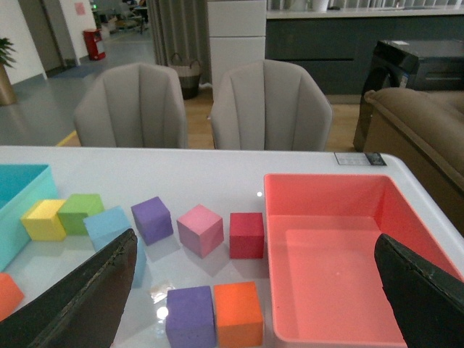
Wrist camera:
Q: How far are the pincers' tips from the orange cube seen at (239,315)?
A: Around 31.4 cm to the orange cube seen at (239,315).
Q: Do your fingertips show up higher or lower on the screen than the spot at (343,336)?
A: In the camera image, the fingertips appear higher than the spot at (343,336).
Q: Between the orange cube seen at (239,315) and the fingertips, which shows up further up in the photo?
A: In the photo, the fingertips appear further up.
